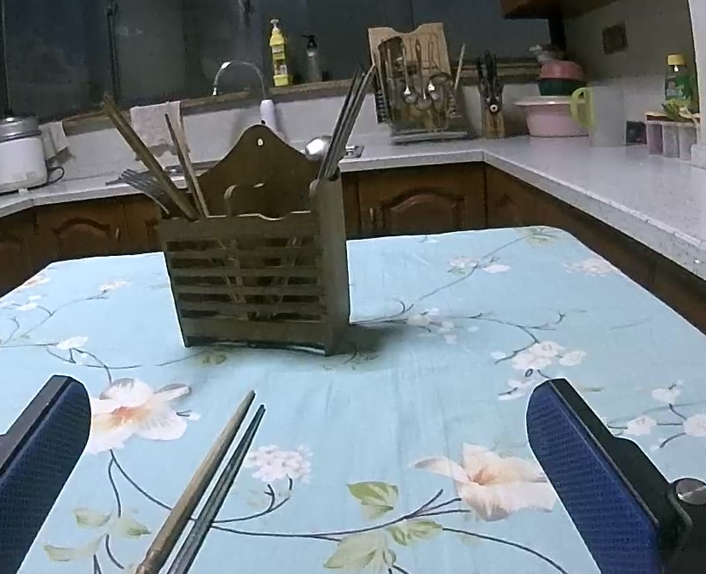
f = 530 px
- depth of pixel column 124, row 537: 22.4cm
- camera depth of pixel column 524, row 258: 59.8cm
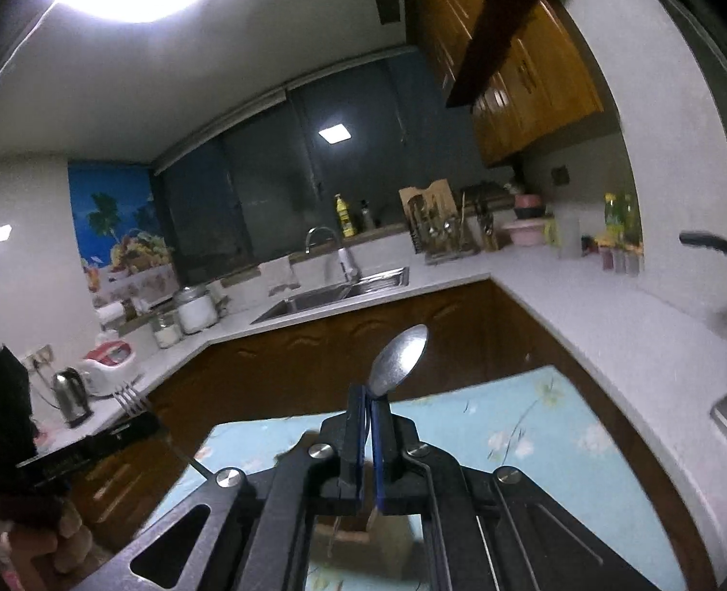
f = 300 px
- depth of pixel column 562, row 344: 50.9cm
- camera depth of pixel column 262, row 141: 184.6cm
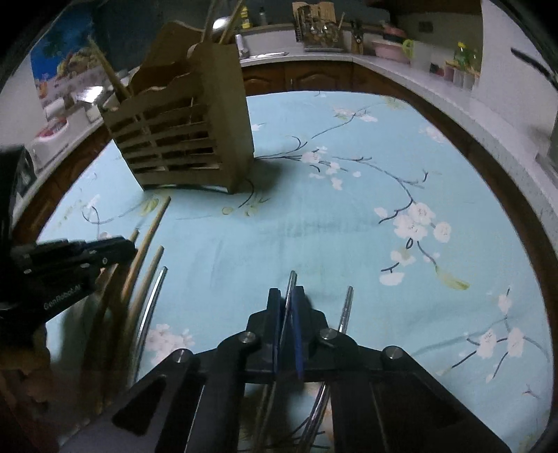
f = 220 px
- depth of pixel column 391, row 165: 19.7cm
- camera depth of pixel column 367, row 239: 14.5cm
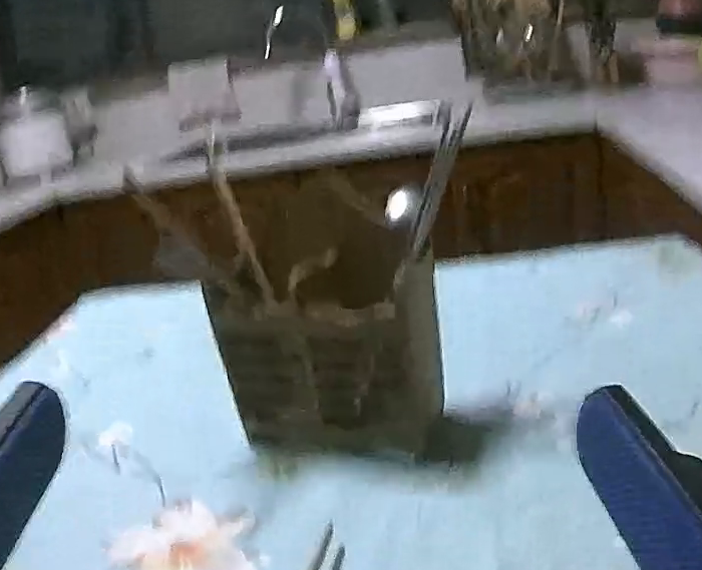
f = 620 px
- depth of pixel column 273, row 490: 40.5cm
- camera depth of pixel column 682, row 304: 52.6cm
